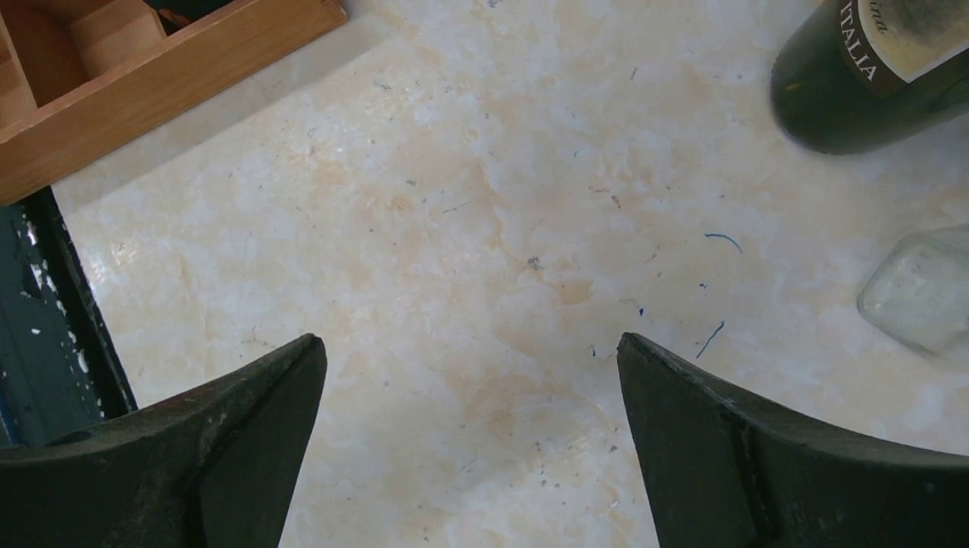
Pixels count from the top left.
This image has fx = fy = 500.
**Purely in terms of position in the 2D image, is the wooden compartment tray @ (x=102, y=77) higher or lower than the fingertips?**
In the 2D image, the wooden compartment tray @ (x=102, y=77) appears higher than the fingertips.

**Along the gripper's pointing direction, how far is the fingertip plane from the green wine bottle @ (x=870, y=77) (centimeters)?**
Approximately 10 centimeters.

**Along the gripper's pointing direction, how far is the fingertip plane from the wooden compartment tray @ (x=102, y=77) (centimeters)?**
Approximately 17 centimeters.

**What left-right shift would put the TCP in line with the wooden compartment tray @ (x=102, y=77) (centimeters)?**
Something like 20 centimeters to the left.

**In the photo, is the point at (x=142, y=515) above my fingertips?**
No.

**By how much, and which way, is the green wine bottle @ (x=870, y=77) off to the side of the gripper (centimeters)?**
Something like 15 centimeters to the right.

